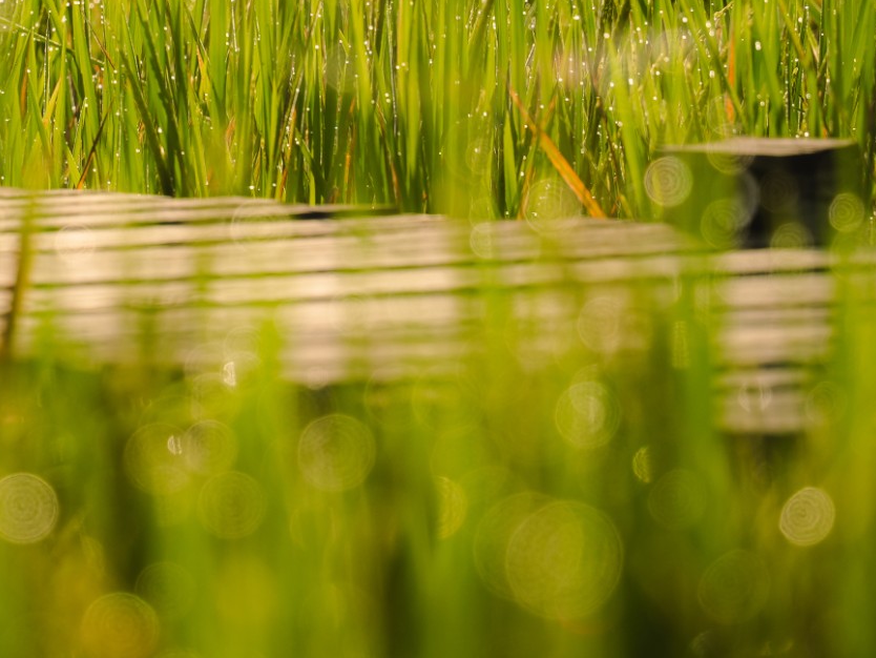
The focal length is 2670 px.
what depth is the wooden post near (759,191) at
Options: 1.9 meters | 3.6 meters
1.9 meters
